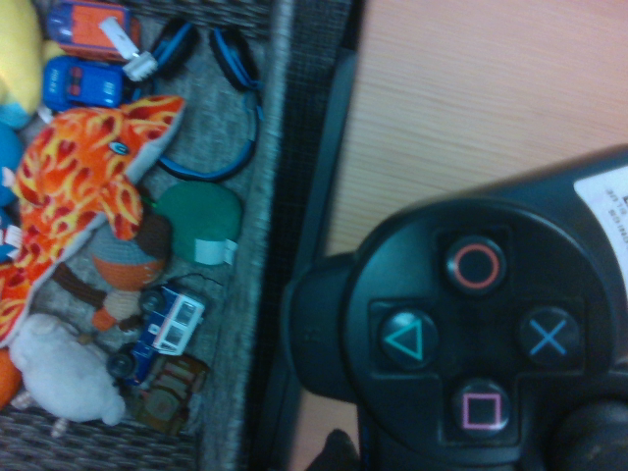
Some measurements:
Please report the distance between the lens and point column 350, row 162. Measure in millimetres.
Roughly 239 millimetres.
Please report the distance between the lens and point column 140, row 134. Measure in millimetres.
Roughly 605 millimetres.
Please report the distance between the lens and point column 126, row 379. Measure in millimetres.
Roughly 649 millimetres.
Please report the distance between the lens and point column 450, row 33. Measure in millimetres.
Roughly 240 millimetres.
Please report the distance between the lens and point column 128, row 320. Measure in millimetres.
Roughly 649 millimetres.
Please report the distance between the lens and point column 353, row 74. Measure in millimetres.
Roughly 239 millimetres.
